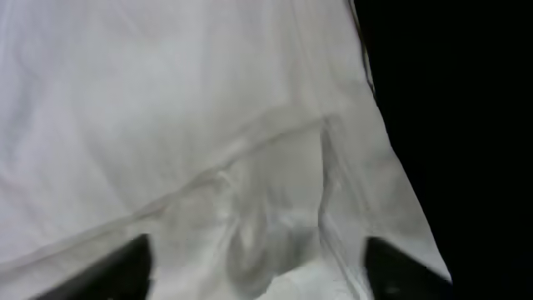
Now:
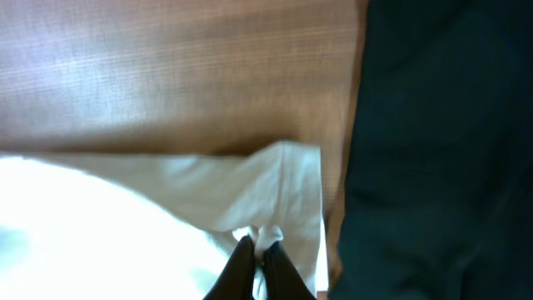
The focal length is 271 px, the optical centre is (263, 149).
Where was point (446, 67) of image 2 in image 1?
out of view
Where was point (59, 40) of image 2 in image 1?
out of view
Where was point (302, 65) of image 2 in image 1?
out of view
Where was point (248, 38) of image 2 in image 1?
out of view
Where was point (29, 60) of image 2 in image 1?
out of view
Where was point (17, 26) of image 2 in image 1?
out of view
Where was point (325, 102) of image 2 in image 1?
out of view
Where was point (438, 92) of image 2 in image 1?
out of view
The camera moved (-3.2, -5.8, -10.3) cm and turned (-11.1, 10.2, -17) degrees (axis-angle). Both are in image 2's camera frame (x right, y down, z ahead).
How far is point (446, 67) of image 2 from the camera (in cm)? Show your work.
Match in image 1: out of view, so can't triangulate
Depth ≈ 19.1 cm
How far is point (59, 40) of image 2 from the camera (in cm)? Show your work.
Match in image 1: out of view, so can't triangulate
Depth ≈ 21.4 cm
